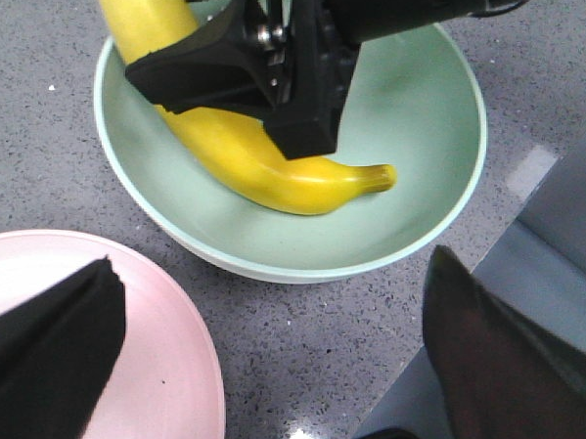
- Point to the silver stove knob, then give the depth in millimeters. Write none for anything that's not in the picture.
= none
- At which pixel can you see a banana, and how far away, in millimeters? Write none for anything that's not in the picture.
= [259, 150], 248 mm
- Judging from the image, how far is the spot at [405, 66] from the spot at [278, 201] in millimeters? Leave out the unit.
= 113
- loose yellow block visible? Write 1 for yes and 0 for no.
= 0
